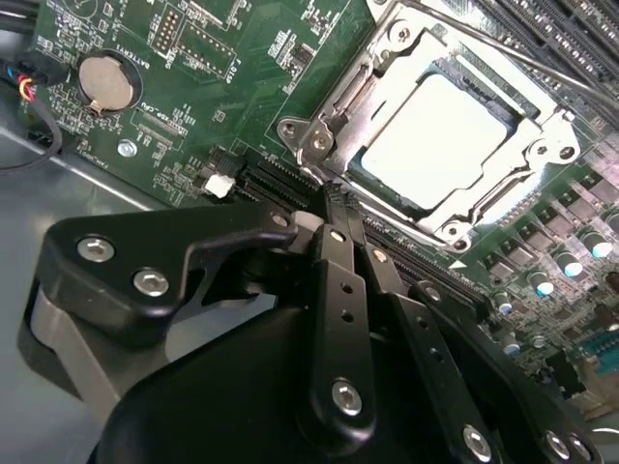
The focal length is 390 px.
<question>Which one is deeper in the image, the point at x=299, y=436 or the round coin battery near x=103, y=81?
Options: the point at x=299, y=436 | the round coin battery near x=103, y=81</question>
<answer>the round coin battery near x=103, y=81</answer>
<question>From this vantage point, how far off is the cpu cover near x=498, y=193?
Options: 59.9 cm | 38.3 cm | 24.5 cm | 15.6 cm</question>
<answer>15.6 cm</answer>
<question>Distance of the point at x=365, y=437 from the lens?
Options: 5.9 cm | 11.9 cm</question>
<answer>5.9 cm</answer>
